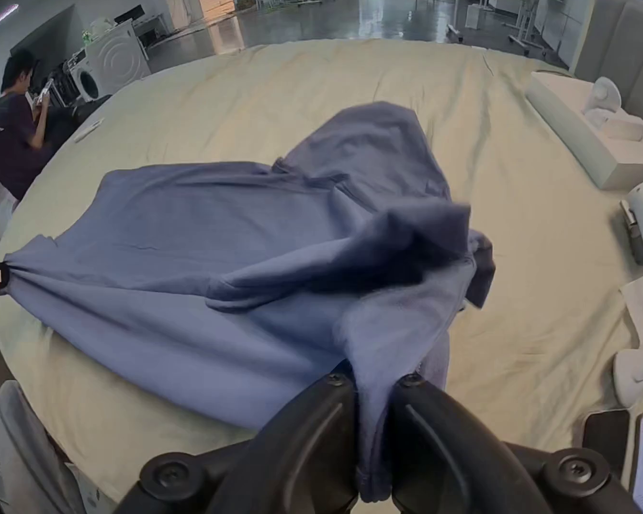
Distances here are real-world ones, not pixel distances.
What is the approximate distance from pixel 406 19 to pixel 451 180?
12.759 feet

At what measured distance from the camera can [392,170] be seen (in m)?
0.314

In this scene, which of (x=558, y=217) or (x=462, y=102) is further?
(x=462, y=102)

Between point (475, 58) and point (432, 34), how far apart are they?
257.2 cm

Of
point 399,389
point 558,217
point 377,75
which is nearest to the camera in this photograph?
point 399,389

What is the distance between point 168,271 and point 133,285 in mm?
55

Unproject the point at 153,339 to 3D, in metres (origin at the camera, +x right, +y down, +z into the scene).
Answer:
(-0.182, 0.087, 0.253)

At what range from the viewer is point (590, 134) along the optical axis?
25.4 cm

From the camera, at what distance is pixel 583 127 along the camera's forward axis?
264mm

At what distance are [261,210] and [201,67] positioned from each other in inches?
32.70

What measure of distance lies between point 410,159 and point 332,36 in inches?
123.25

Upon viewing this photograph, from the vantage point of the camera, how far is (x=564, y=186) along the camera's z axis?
276 millimetres

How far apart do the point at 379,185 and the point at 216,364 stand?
25.7cm

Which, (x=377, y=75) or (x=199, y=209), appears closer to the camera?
(x=199, y=209)

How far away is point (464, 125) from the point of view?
36.6 centimetres

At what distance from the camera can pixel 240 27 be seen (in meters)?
3.498

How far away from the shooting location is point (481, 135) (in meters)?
0.348

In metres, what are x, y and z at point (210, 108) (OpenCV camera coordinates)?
(-0.258, -0.321, 0.524)

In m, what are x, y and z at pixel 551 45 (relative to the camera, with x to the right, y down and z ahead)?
(2.614, -2.607, 1.755)

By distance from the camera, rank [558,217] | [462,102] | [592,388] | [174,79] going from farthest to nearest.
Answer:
[174,79] > [462,102] > [558,217] > [592,388]

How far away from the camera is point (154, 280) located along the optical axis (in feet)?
0.978

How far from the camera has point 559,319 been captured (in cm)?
20.0

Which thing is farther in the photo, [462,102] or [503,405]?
[462,102]
